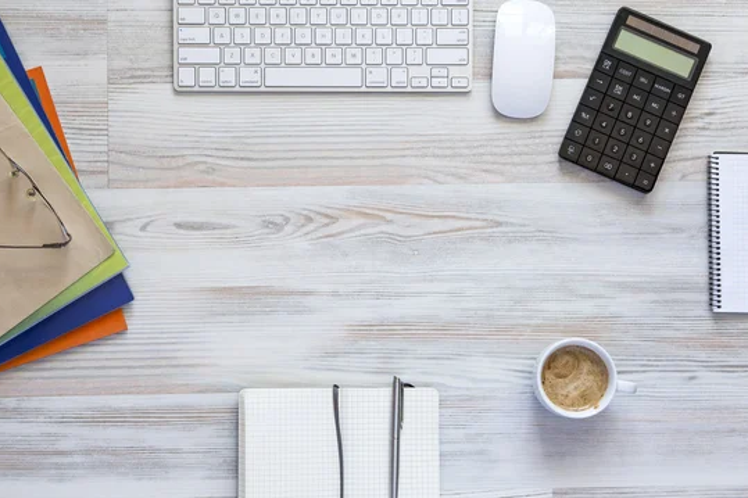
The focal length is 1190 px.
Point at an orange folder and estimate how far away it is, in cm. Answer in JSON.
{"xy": [93, 326], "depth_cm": 110.5}
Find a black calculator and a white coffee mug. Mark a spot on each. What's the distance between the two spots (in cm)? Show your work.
Black calculator: at (634, 100), depth ≈ 111.7 cm
White coffee mug: at (609, 386), depth ≈ 107.9 cm
Gap in the image plane ≈ 26.7 cm
Depth gap = 111.7 − 107.9 = 3.8 cm
Total distance = √(gap in the image plane² + depth gap²) = √(26.7² + 3.8²) = 27.0 cm
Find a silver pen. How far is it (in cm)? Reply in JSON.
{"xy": [396, 441], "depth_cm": 109.4}
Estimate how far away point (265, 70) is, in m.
1.108
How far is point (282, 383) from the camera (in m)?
1.114
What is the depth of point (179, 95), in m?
1.112
